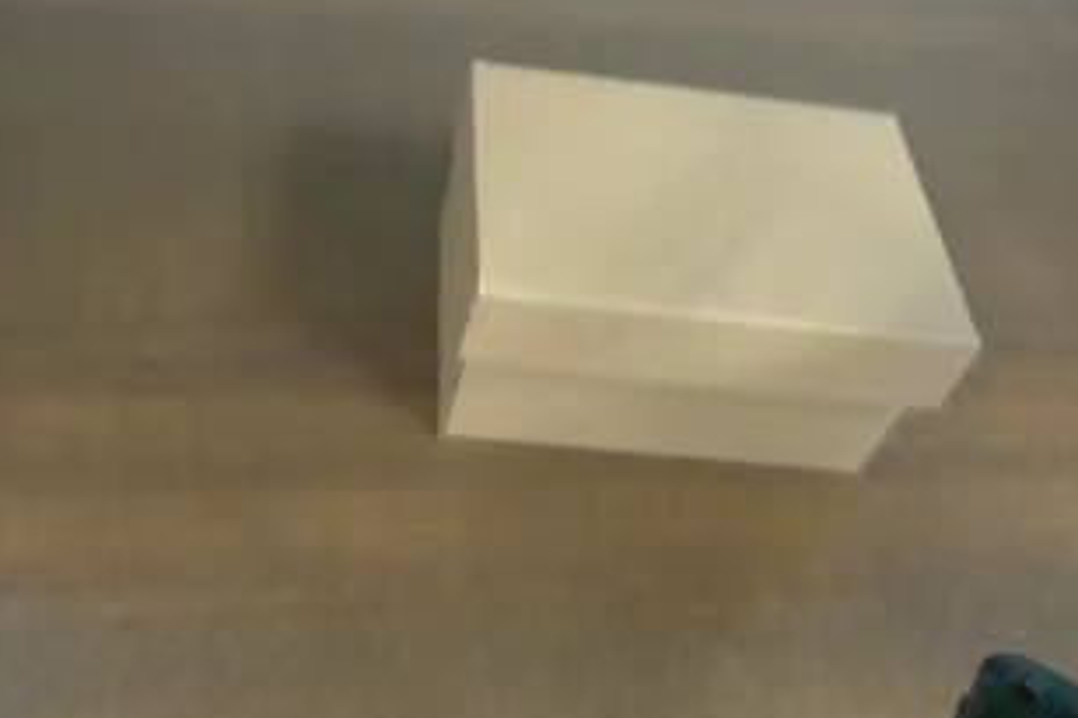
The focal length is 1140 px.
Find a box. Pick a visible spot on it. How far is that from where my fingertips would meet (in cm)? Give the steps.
Where the fingertips would meet: pixel (400, 714), depth: about 9.5 cm
Box: pixel (701, 292), depth: about 42.8 cm
Ahead = object depth - fingertip depth = 42.8 - 9.5 = 33.3 cm
Right of the fingertips: about 11.0 cm
Down from the fingertips: about -4.1 cm
Straight-line distance = sqrt(ahead^2 + right^2 + down^2) = sqrt(33.3^2 + 11.0^2 + (-4.1)^2) = 35.3 cm
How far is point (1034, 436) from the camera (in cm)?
54.3
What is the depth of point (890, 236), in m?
0.464
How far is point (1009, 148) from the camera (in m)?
0.687
